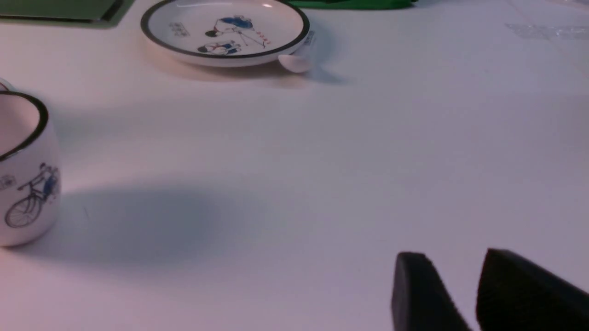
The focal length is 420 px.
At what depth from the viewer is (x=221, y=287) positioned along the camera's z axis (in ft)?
0.838

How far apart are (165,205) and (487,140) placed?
0.944ft

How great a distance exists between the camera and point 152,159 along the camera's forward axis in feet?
1.103

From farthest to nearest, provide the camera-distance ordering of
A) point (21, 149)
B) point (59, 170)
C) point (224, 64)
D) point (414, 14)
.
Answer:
point (414, 14) > point (224, 64) > point (59, 170) > point (21, 149)

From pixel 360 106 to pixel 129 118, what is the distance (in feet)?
0.708

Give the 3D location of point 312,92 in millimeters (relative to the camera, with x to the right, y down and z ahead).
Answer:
(10, -84, 430)

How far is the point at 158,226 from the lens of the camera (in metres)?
0.286

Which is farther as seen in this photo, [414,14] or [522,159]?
[414,14]

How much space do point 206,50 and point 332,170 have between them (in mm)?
225

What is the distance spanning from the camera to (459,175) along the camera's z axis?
0.348 metres

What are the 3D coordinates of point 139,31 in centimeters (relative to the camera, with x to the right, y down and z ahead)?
(-19.6, -17.0, 50.3)

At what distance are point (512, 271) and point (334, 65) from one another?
1.310 ft

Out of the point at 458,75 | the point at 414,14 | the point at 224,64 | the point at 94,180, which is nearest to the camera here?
the point at 94,180

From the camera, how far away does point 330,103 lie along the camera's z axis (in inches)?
16.37

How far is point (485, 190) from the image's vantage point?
336 mm

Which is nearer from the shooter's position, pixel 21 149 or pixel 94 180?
pixel 21 149

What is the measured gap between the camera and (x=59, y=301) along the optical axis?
0.790 feet

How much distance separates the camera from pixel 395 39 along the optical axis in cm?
53.6

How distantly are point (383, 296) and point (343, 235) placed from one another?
0.167 ft

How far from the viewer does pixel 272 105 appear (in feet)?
1.335

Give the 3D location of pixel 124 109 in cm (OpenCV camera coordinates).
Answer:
(-16.4, -5.9, 38.5)

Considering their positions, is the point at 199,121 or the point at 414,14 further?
the point at 414,14

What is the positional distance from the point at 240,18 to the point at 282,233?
34.7cm
